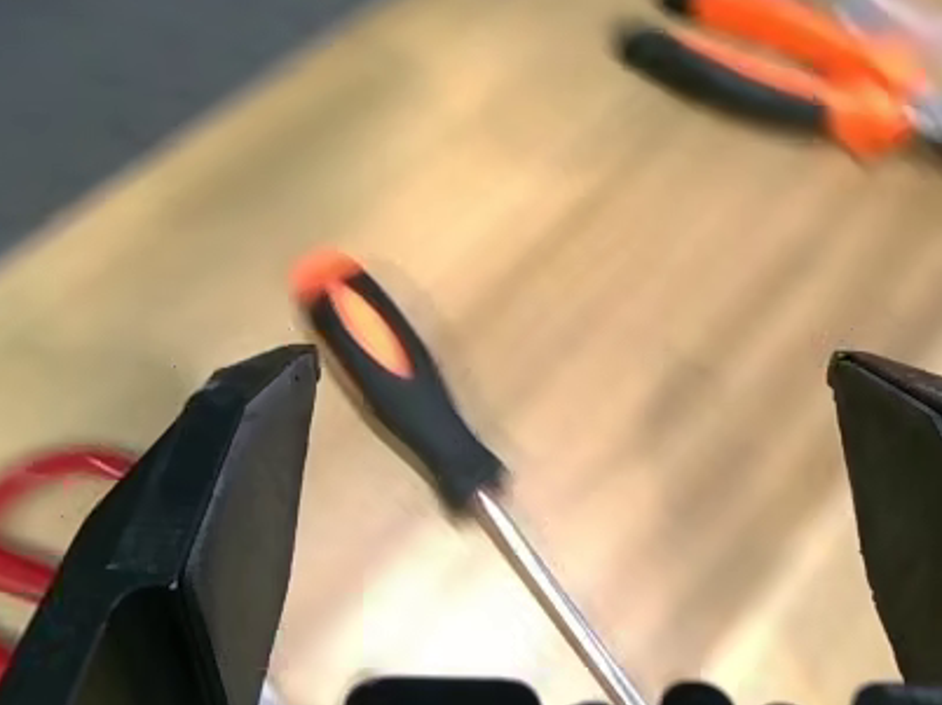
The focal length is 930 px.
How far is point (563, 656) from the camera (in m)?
0.235
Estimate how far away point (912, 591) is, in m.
0.101
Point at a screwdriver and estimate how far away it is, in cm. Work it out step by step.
Position in the image: (397, 382)
Endpoints: (312, 256), (597, 682)
Size in the image = √((597 − 312)² + (682 − 256)²) = 513 px
True size ≈ 14.1 cm
Distance = focal length × true size ÷ size in the image = 930 × 14.1 ÷ 513 = 25.6 cm
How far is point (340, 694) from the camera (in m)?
0.229
